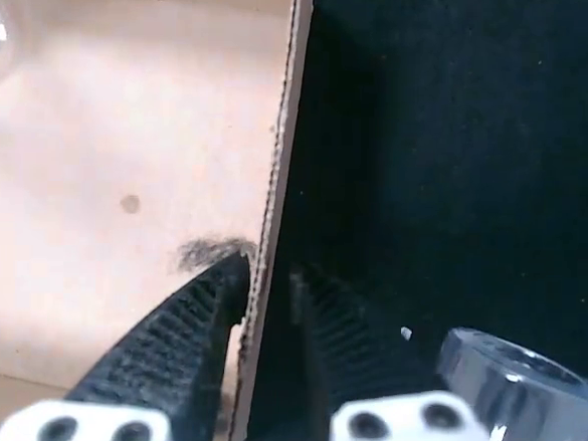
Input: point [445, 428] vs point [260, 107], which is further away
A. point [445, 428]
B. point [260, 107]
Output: B
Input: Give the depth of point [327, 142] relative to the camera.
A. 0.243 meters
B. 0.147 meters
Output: B
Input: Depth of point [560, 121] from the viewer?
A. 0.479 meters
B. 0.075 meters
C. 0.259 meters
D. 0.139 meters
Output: D
